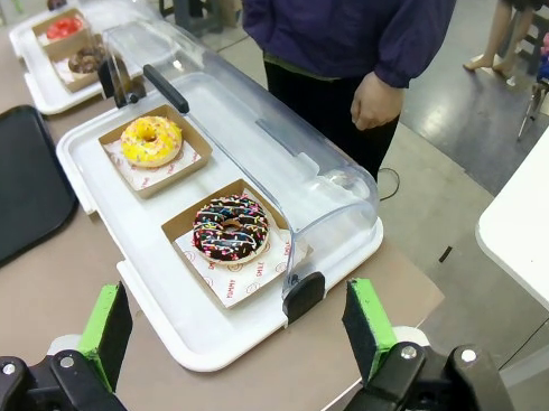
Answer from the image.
Estimate the yellow donut at column 151, row 140's real width, not how big it looks in the image.
approximately 93 mm
whats closer to the camera the yellow donut at column 151, row 140 or the white tray at column 206, row 336
the white tray
distance camera the black tray at column 1, row 193
approximately 573 mm
